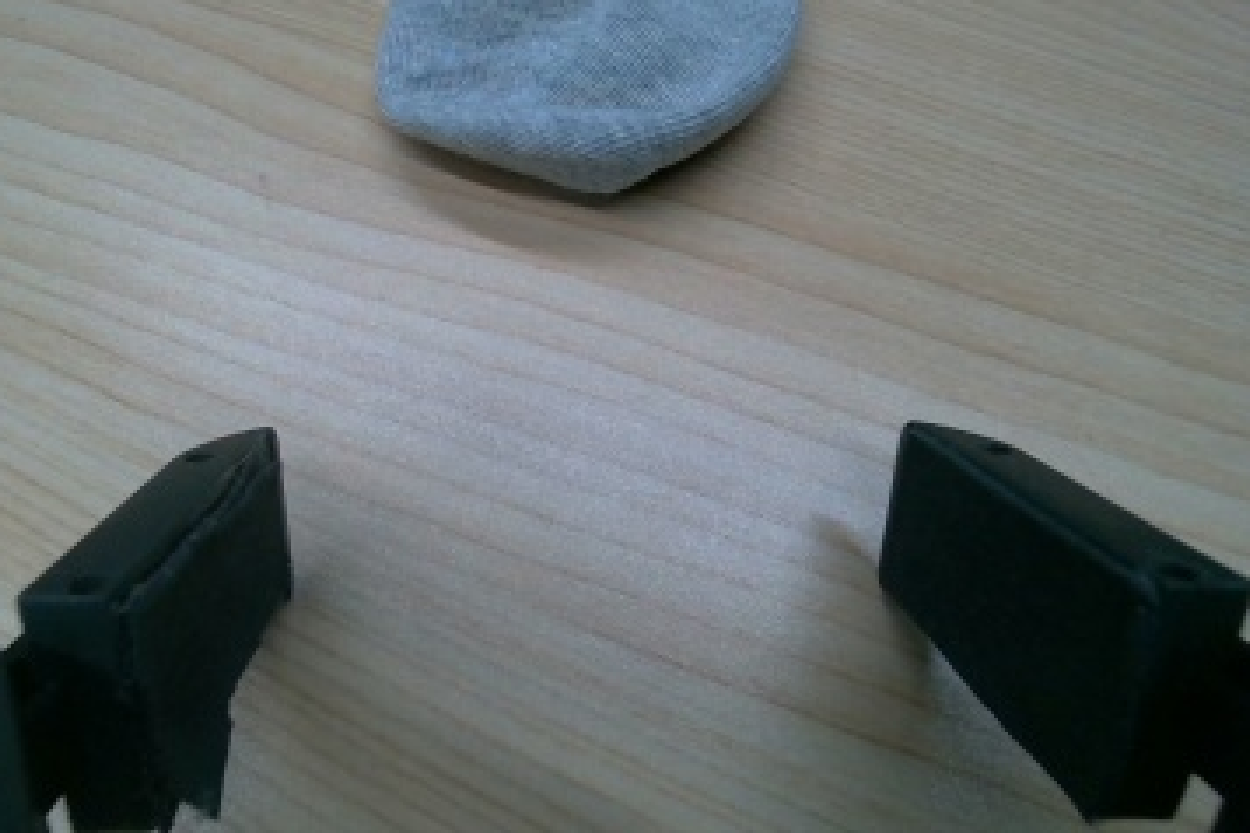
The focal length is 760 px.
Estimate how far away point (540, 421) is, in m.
0.114
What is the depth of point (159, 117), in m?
0.145
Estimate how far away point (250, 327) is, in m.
0.122
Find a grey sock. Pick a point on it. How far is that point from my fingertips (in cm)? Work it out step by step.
Where the fingertips would meet: pixel (584, 456), depth ≈ 11.2 cm
Grey sock: pixel (589, 75), depth ≈ 13.6 cm
Ahead = object depth - fingertip depth = 13.6 - 11.2 = 2.4 cm
Right of the fingertips ≈ 0.3 cm
Down from the fingertips ≈ -6.7 cm
Distance = √(ahead² + right² + down²) = √(2.4² + 0.3² + (-6.7)²) = 7.1 cm
